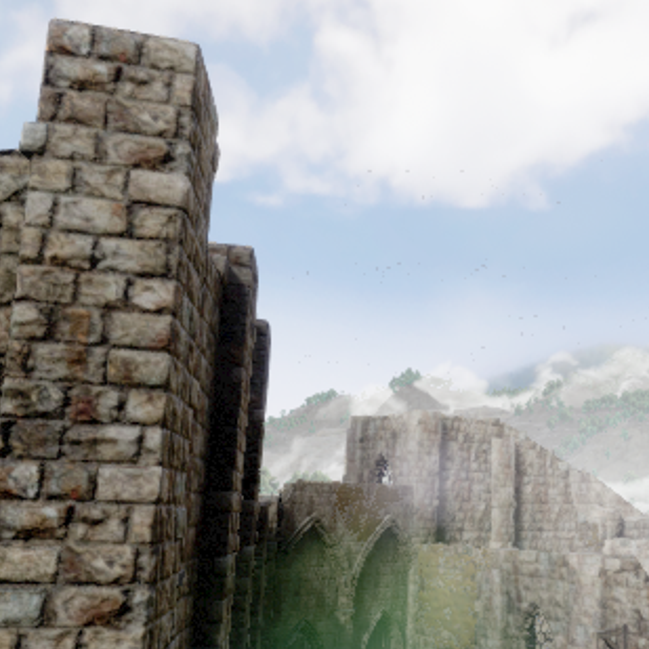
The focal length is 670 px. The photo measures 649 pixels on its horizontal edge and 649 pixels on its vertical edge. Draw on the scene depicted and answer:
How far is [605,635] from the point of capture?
17288 millimetres

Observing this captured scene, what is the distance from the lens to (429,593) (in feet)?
90.6

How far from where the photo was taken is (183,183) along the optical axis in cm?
665

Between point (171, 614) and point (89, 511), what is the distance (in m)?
1.57

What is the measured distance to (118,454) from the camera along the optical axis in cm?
610

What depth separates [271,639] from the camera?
24240 mm

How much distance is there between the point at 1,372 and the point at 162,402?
1.45m

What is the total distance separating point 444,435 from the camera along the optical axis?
102ft

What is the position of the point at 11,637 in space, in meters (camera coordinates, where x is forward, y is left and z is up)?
(5.76, 2.42, -2.54)

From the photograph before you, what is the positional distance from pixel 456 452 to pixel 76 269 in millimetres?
27103

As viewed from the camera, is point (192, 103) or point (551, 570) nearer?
point (192, 103)

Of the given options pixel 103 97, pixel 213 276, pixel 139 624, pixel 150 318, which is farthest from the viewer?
pixel 213 276

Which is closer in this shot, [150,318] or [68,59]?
[150,318]

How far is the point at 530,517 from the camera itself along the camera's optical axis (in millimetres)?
33053

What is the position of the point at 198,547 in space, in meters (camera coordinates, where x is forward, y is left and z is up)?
(10.45, 1.81, -3.41)

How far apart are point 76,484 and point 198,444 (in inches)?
158

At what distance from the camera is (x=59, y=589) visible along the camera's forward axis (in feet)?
19.2

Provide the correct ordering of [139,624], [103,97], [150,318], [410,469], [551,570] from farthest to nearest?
[410,469] → [551,570] → [103,97] → [150,318] → [139,624]

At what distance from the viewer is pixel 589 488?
43213 mm

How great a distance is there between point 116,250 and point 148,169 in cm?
82

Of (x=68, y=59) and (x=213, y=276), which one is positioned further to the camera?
(x=213, y=276)

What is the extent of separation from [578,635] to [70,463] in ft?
66.0

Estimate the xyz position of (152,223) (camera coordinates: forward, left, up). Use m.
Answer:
(6.59, 1.46, 0.86)
